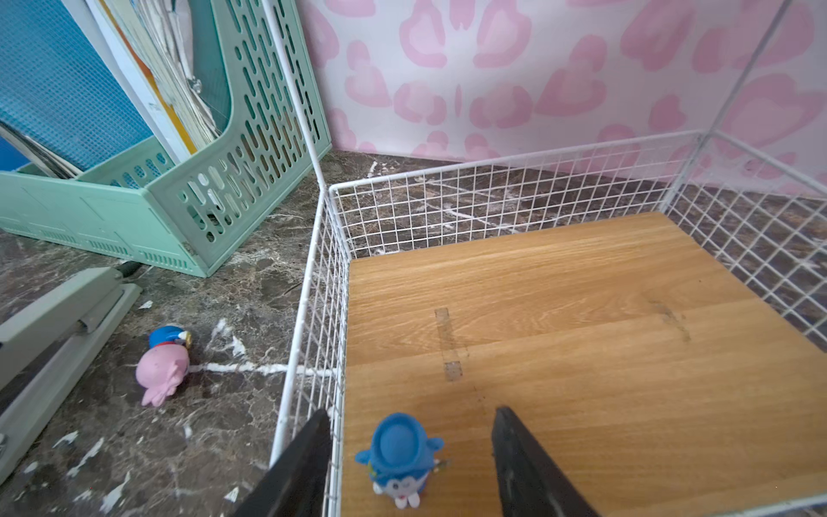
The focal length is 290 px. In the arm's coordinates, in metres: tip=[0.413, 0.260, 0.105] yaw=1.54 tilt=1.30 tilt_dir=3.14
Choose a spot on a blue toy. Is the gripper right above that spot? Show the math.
Blue toy: at (400, 457)
Spot straight below the gripper: (419, 459)
Gap right in the image ≈ -0.008 m
Gap up in the image ≈ 0.000 m
Image right, in the arm's axes = (cos(yaw), sin(yaw)) = (cos(1.54), sin(1.54)) = (0.031, 1.000)
Image up, in the arm's axes = (-sin(yaw), cos(yaw)) = (-1.000, 0.031)
Move = gap right × image right + gap up × image up = -0.008 × (0.031, 1.000) + 0.000 × (-1.000, 0.031) = (0.000, -0.008) m
Target = tip + move = (0.413, 0.260) + (0.000, -0.008) = (0.413, 0.252) m
Length of the move = √(0.000² + (-0.008)²) = 0.008 m
Lined up (within 0.02 m)? 0.008 < 0.02, so yes
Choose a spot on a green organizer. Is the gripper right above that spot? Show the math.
Green organizer: at (188, 224)
Spot straight below the gripper: (419, 459)
Gap right in the image ≈ -0.199 m
Gap up in the image ≈ 0.166 m
Image right, in the arm's axes = (cos(yaw), sin(yaw)) = (cos(1.54), sin(1.54)) = (0.031, 1.000)
Image up, in the arm's axes = (-sin(yaw), cos(yaw)) = (-1.000, 0.031)
Move = gap right × image right + gap up × image up = -0.199 × (0.031, 1.000) + 0.166 × (-1.000, 0.031) = (-0.172, -0.194) m
Target = tip + move = (0.413, 0.260) + (-0.172, -0.194) = (0.241, 0.066) m
Length of the move = √((-0.172)² + (-0.194)²) = 0.259 m
Lined up (within 0.02 m)? 0.259 ≥ 0.02, so no
